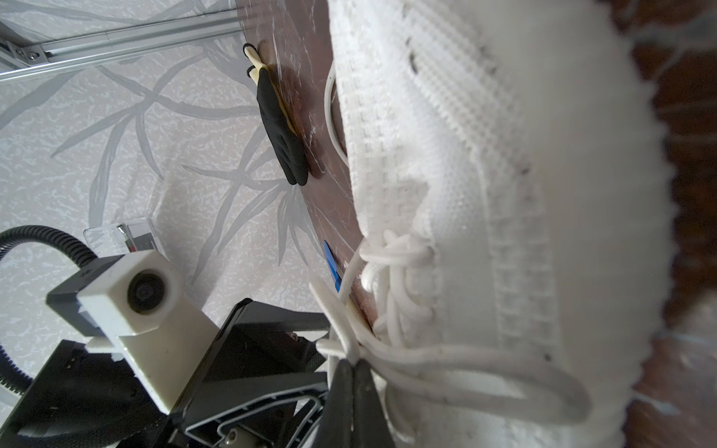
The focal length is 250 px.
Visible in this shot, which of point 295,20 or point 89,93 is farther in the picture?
point 89,93

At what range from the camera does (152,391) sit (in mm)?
139

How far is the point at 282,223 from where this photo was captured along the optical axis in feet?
2.100

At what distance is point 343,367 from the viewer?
8.6 cm

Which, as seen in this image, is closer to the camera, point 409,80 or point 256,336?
point 409,80

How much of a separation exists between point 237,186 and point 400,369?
606 millimetres

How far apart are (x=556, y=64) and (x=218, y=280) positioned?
0.682 m

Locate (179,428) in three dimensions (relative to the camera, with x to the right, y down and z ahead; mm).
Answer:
(-92, 103, 137)

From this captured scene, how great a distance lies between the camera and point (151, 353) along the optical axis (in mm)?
137

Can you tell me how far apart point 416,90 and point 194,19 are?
2.183ft

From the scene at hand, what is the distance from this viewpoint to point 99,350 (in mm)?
131

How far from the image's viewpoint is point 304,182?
400 mm

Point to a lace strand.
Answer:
(349, 351)

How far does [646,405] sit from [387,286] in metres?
0.079

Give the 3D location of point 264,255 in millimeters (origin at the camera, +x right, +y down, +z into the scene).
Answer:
(-212, 69, 636)

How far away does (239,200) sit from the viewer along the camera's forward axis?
0.606m

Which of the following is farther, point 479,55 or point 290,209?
point 290,209

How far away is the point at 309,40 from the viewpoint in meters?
0.207
